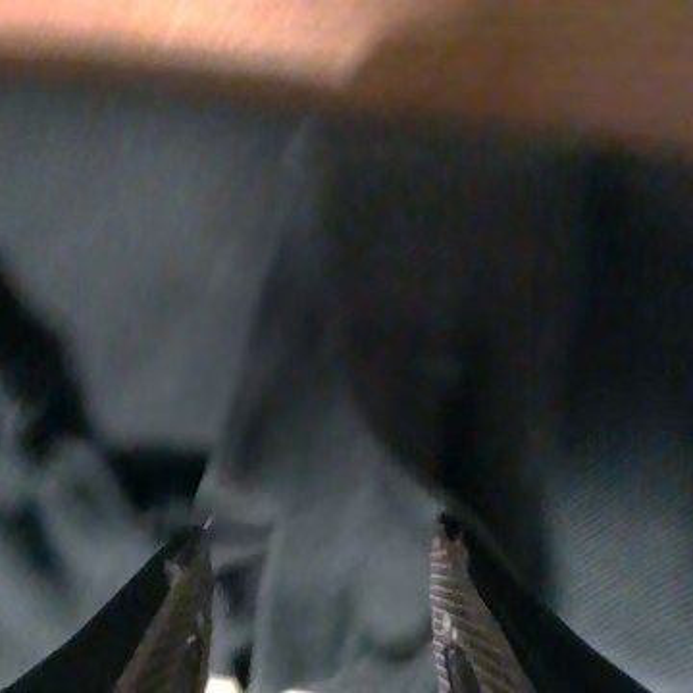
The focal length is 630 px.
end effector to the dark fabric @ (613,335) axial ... 24 millimeters
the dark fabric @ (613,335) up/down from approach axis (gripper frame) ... 29 millimeters up
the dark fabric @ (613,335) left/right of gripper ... right
